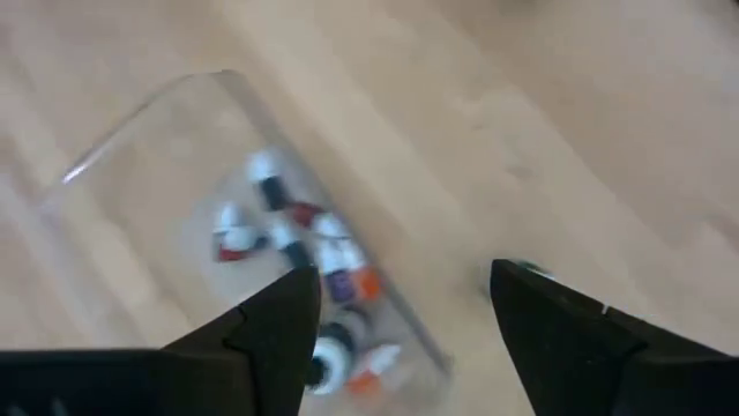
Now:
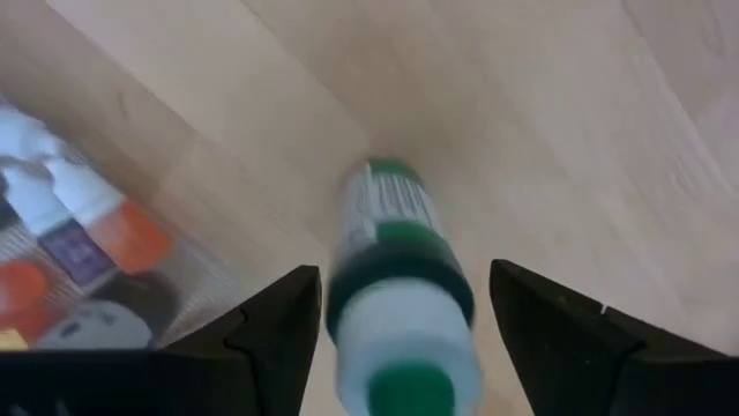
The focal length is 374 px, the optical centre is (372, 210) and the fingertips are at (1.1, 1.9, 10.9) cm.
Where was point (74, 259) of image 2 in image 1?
[340, 286]
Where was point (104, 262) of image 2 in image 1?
[352, 291]
